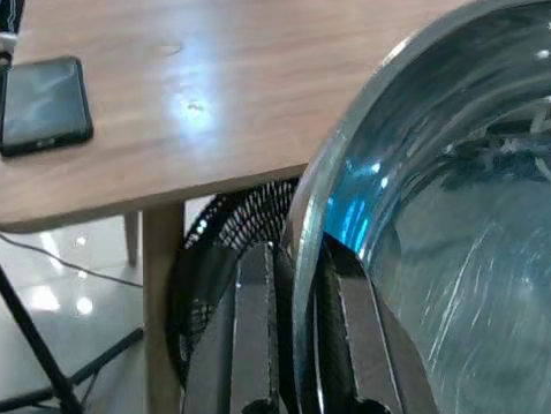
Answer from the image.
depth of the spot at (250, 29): 562 millimeters
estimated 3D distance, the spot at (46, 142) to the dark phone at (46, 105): 58 millimeters
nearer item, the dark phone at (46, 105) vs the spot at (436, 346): The spot at (436, 346)
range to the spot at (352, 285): 80 millimeters
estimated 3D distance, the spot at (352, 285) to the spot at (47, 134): 334 millimeters
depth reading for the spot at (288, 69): 470 millimeters
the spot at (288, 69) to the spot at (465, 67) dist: 366 millimeters
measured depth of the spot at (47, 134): 348 millimeters
